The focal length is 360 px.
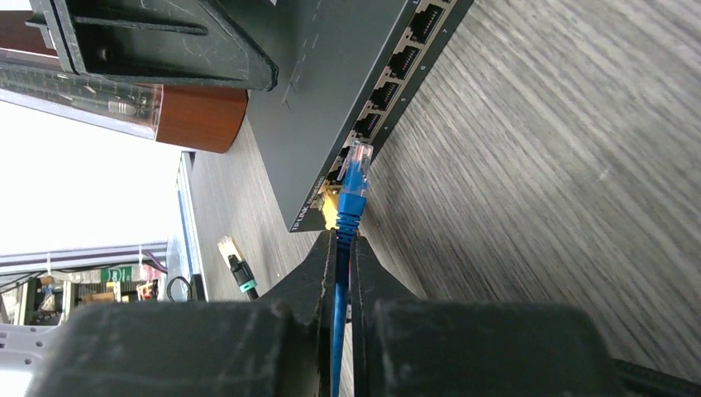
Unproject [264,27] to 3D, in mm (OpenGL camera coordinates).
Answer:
(-51, 99, -206)

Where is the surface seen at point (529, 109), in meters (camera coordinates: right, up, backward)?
(0.051, 0.026, -0.103)

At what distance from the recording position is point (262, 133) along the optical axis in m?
0.22

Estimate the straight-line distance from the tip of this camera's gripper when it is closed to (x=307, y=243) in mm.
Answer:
78

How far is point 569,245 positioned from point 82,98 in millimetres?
340

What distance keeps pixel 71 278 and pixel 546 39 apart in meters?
0.88

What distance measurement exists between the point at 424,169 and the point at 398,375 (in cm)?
11.4

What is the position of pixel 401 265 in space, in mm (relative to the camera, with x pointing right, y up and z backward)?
(21, -28, -151)

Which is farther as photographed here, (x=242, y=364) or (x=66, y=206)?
(x=66, y=206)

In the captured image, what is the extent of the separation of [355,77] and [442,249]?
0.232 feet

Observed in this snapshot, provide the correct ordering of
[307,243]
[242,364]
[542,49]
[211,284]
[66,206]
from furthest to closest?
[66,206] → [211,284] → [307,243] → [542,49] → [242,364]

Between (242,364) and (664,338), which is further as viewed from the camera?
(664,338)

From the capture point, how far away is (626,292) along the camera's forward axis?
8.5cm

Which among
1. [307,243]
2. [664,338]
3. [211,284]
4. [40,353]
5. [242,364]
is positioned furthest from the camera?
[211,284]

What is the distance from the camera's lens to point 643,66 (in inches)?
3.18

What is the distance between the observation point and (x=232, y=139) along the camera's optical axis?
0.34m

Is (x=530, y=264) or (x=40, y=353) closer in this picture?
(x=530, y=264)

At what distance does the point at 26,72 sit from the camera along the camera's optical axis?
0.826 feet

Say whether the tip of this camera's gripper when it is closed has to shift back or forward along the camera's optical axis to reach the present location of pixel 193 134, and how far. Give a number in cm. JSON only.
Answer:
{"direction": "forward", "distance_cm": 17.6}

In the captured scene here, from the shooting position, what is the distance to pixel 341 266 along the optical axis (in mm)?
124

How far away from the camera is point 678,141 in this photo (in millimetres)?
76

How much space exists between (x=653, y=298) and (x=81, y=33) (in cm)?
20.9

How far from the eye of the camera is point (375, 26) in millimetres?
120

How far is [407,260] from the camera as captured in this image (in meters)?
0.15

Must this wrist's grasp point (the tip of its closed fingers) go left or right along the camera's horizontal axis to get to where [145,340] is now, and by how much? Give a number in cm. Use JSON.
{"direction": "left", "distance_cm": 1.6}

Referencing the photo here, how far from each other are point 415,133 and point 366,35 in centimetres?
4.1

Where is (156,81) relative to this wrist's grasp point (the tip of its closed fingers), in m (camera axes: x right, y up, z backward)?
(-0.085, 0.070, -0.011)
